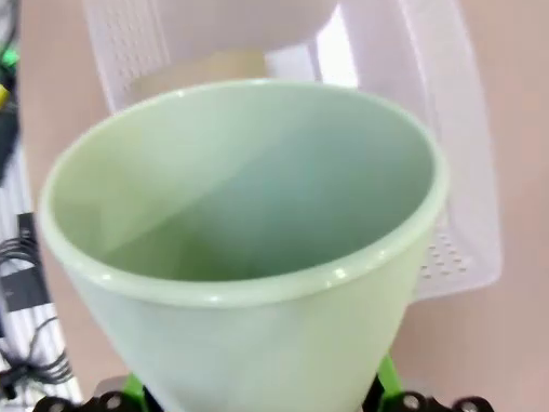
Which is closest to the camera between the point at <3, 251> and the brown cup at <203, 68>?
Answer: the brown cup at <203, 68>
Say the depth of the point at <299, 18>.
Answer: around 12.4 in
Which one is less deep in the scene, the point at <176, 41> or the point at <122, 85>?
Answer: the point at <122, 85>
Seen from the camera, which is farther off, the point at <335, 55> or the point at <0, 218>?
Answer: the point at <0, 218>
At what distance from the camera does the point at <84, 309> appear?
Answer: around 13.5 in
